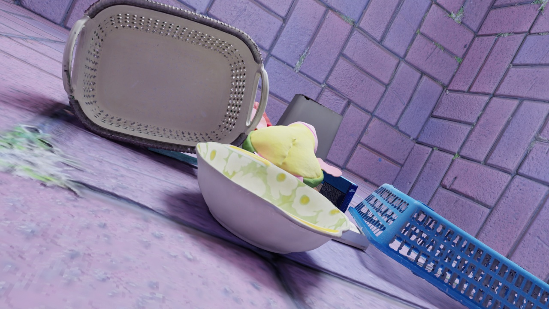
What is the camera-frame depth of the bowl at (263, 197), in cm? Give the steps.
Opposite edges: (196, 144), (349, 230)
True span across the view ≈ 19.5 cm
Span in the image = √((349 - 196)² + (230 - 144)²) = 176 px
Focal length ≈ 390 px
Distance from the camera = focal length × true span / span in the image = 390 × 19.5 / 176 = 43.2 cm
